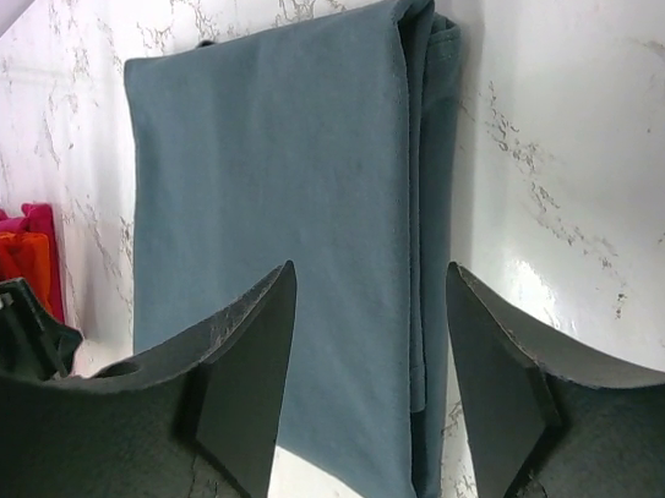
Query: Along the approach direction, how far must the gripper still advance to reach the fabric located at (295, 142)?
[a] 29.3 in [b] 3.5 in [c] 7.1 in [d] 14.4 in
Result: b
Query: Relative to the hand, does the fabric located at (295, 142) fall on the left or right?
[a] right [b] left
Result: b
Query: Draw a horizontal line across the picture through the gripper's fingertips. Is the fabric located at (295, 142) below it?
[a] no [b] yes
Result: a
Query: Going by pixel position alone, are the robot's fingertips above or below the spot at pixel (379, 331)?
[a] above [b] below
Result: a
